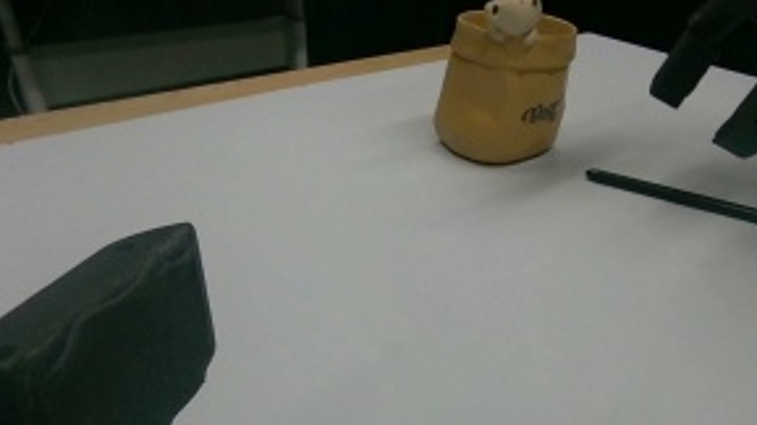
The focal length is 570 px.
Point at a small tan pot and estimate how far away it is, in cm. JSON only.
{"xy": [506, 87], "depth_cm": 33.2}
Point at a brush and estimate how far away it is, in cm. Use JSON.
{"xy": [682, 195], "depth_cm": 33.9}
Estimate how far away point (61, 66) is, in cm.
145.2
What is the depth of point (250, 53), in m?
1.801
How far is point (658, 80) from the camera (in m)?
0.347
